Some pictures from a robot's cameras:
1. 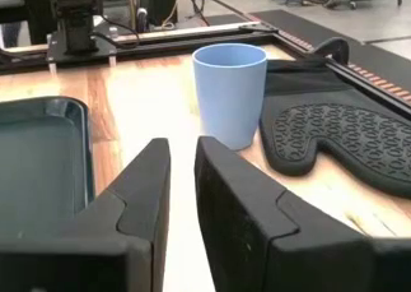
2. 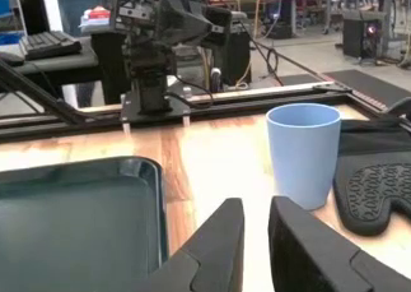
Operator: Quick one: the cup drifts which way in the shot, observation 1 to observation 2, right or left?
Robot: Right
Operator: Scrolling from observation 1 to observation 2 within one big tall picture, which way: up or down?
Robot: Up
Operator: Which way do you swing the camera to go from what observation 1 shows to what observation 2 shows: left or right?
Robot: Left
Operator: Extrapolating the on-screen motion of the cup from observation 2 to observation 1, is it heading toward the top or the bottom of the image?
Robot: The top
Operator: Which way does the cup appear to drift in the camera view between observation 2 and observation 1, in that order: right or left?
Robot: Left
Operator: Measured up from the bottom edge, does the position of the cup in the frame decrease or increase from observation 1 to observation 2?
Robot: Decrease
